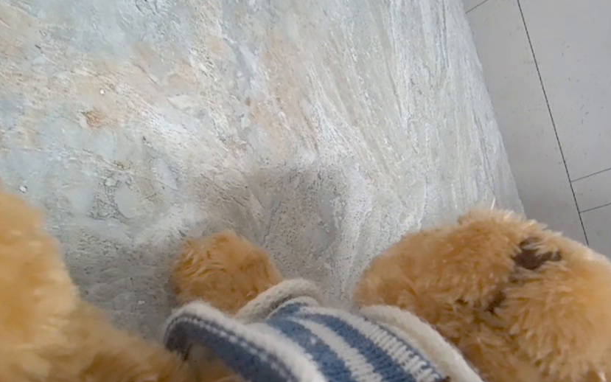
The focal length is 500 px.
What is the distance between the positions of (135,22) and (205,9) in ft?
0.159

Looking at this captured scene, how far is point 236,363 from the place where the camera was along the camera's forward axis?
10.6 cm

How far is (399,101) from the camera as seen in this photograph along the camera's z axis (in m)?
0.420

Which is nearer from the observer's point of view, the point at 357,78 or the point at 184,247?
the point at 184,247

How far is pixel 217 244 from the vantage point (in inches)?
8.06

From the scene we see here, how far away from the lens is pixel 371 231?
329mm

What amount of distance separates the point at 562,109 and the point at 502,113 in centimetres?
7.0

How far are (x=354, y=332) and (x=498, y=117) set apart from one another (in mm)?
612

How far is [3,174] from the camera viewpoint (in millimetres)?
159

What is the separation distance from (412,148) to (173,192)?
249 mm

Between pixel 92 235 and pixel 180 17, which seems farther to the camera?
pixel 180 17

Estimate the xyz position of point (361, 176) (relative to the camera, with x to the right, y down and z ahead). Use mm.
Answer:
(36, -6, 339)

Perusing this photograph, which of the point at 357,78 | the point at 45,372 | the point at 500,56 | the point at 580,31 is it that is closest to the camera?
the point at 45,372

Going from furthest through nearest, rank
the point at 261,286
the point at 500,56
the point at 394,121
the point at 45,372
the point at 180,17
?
the point at 500,56, the point at 394,121, the point at 180,17, the point at 261,286, the point at 45,372

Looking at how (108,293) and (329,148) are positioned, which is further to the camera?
(329,148)

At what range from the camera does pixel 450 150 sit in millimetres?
478

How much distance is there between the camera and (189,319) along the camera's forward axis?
0.118 m

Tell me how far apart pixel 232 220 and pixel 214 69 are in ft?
0.242

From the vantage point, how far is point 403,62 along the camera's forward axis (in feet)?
1.475

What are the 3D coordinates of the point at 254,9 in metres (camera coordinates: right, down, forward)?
(-0.031, -0.093, 0.299)

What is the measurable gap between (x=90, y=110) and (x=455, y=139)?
1.251ft

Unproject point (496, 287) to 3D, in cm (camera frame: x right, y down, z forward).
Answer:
(6.0, 3.0, 15.8)

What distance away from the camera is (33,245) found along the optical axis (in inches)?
3.47
